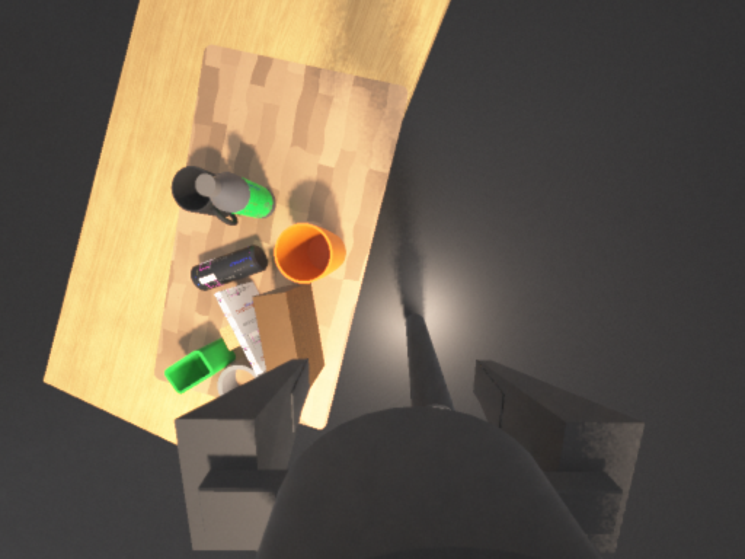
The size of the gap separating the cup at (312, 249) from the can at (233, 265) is 7.8 centimetres.
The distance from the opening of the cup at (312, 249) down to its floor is 12.8 centimetres.
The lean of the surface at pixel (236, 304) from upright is 18°.
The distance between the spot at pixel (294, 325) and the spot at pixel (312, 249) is 15.9 centimetres.
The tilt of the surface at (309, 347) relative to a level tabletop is 90°.
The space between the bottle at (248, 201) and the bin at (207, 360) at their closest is 26.0 centimetres.
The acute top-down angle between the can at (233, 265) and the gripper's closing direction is 19°.
